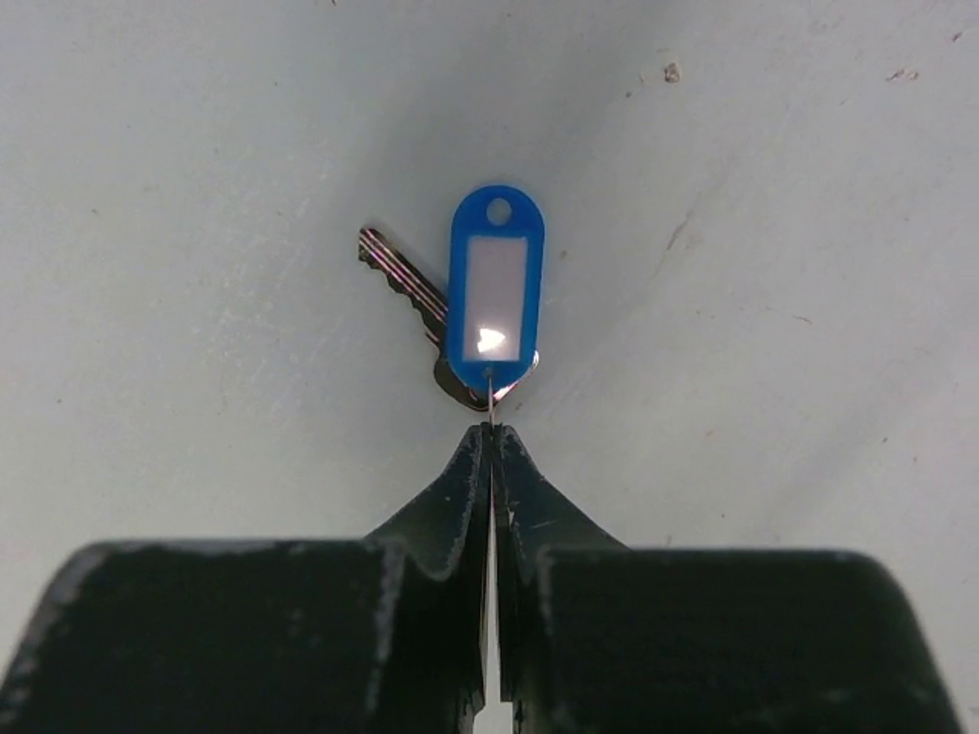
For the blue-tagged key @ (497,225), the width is 2.2 centimetres.
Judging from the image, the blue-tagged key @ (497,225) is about 4.8 centimetres long.
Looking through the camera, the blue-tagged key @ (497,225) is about 13.7 centimetres away.
